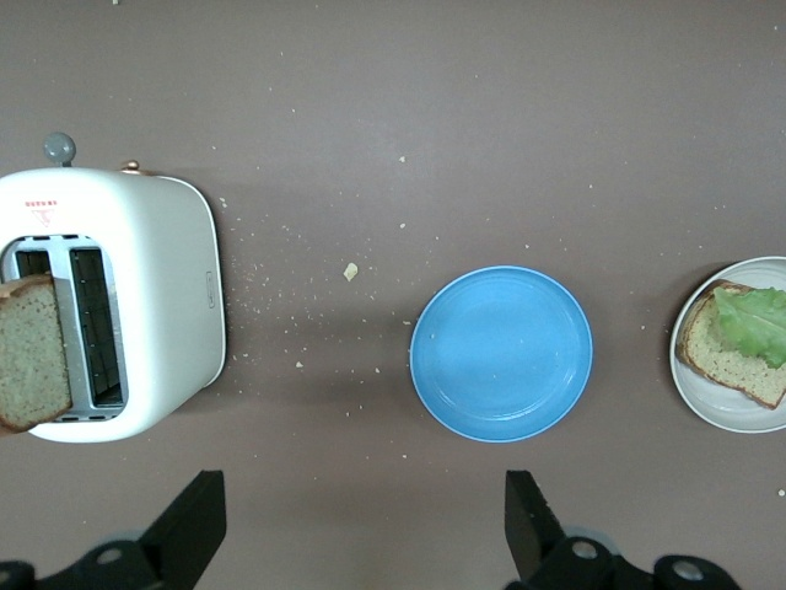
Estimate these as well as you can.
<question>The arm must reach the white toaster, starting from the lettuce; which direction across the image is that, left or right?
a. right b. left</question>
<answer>b</answer>
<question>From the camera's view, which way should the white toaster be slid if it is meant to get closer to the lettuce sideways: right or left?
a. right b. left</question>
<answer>a</answer>
